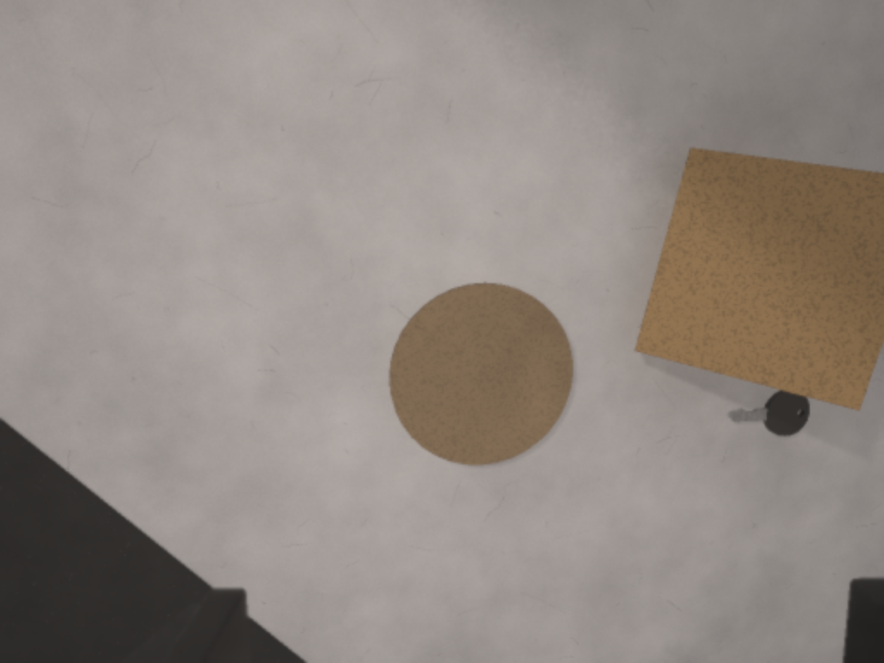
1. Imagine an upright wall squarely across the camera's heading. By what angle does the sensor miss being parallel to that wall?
Approx. 75°.
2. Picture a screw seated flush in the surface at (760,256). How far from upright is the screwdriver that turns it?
Approx. 35°.
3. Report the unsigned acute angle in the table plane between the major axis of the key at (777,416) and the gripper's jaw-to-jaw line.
Approx. 18°.
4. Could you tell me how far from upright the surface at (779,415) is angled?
Approx. 90°.
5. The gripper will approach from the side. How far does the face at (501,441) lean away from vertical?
Approx. 90°.
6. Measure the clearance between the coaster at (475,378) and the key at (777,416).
Approx. 9 cm.
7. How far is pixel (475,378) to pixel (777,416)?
Approx. 17 cm.
